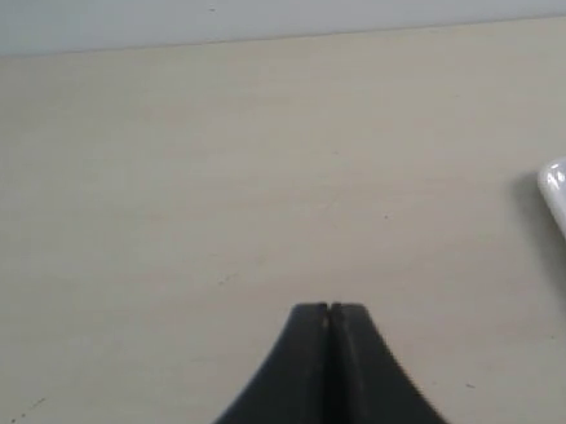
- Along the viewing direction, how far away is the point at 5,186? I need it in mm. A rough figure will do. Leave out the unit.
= 474
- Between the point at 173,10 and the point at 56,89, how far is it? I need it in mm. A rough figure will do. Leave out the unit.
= 140
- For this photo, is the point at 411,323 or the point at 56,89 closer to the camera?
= point at 411,323
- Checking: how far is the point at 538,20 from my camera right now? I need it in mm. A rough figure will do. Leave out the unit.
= 656
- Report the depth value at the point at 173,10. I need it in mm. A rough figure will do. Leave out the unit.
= 640
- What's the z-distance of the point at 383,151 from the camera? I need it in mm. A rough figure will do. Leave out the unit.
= 477
